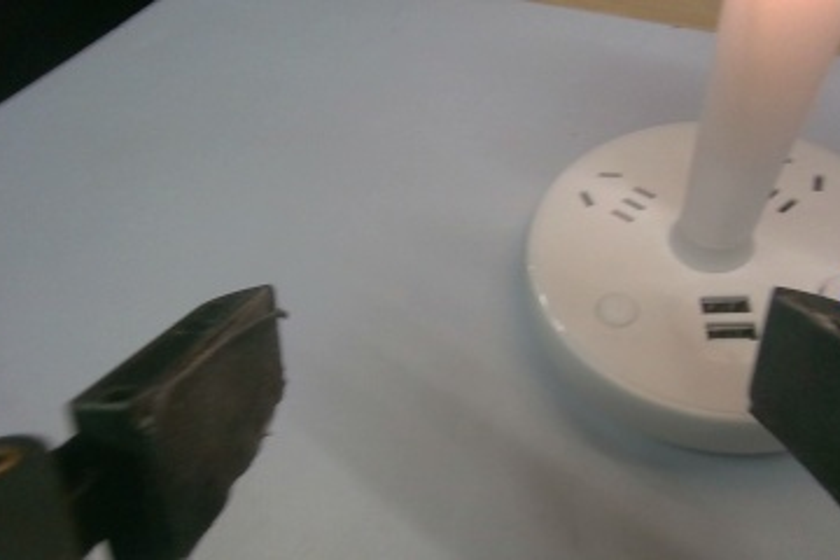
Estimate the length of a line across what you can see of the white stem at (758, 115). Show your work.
Actual size ≈ 2.1 cm
Opposite edges: (707, 92), (796, 133)
Size in pixels = √((796 - 707)² + (133 - 92)²) = 98 px
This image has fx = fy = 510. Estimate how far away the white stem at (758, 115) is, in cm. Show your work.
Distance = focal length × actual size / size in pixels = 510 × 2.1 / 98 = 10.9 cm
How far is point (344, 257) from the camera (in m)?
0.224
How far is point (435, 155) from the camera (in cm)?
25.1
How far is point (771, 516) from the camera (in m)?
0.141
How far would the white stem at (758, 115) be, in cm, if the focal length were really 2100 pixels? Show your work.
Distance = focal length × actual size / size in pixels = 2100 × 2.1 / 98 = 45.0 cm
